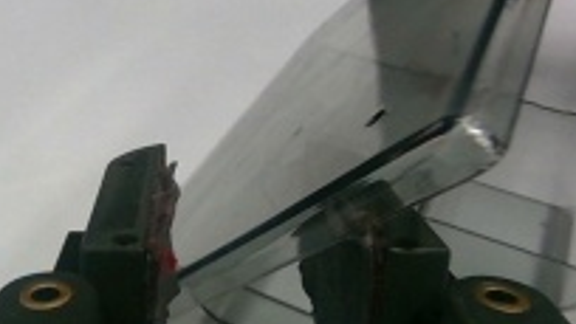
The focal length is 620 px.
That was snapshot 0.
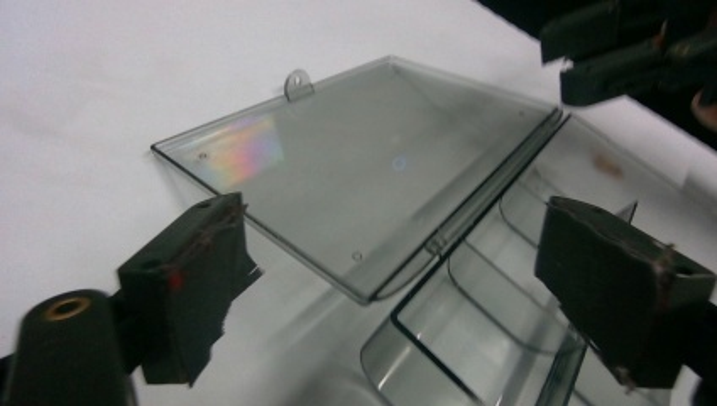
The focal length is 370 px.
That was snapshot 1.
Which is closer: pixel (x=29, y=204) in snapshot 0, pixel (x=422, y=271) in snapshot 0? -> pixel (x=422, y=271) in snapshot 0
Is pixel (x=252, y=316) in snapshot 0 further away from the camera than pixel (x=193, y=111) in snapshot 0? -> Nope.
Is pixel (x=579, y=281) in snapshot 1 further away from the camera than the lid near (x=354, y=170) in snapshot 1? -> Nope.
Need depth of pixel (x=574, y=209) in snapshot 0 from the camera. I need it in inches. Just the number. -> 10.7
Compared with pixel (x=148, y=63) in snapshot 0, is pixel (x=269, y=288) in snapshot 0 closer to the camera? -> Yep.
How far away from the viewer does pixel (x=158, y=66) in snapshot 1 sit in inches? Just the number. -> 8.0
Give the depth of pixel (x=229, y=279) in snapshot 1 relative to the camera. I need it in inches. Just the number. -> 3.5
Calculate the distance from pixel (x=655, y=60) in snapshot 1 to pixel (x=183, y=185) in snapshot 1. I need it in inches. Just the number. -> 9.0
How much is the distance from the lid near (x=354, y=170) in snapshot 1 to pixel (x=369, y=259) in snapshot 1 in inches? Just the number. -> 2.1
